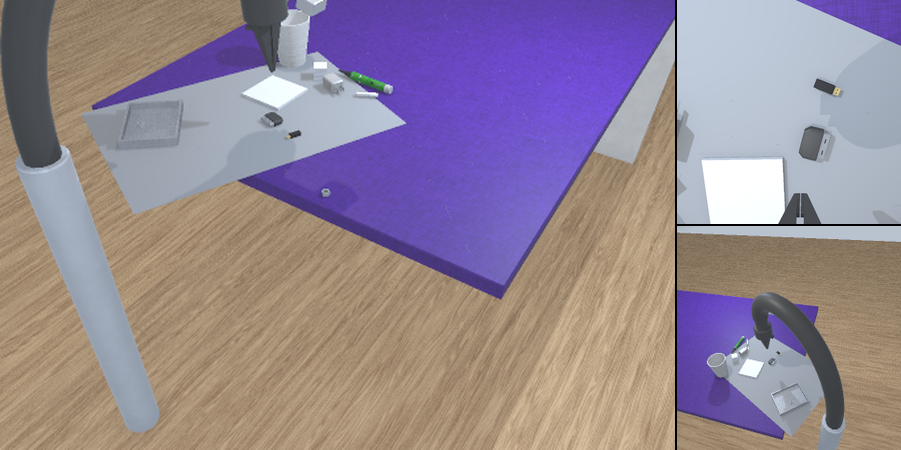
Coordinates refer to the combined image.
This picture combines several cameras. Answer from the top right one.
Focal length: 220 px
what is distance of pixel <837, 204> to the camera
Answer in metres. Tell me briefly. In camera coordinates, pixel <837, 204> has a depth of 0.273 m.
Roughly how far is the plug seen at <814, 143> from the tile seen at <744, 190> in the actual scene? Answer in metres. Use a full sentence. The distance of the plug seen at <814, 143> from the tile seen at <744, 190> is about 0.106 m.
how far is it pixel <895, 158> to pixel <759, 35>
Answer in metres. Tell me briefly. From pixel <895, 158> to pixel <759, 35> it is 0.211 m.
Is it the case that the tile seen at <744, 190> lies farther from the camera than pixel <759, 35>? Yes.
The plug seen at <814, 143> is how far from the camera? Answer in metres. Use a full sentence. The plug seen at <814, 143> has a depth from the camera of 0.245 m.
How far is pixel <738, 6> from me, looking through this camera? Answer in metres. Use a full sentence. In this image, the depth of pixel <738, 6> is roughly 0.228 m.
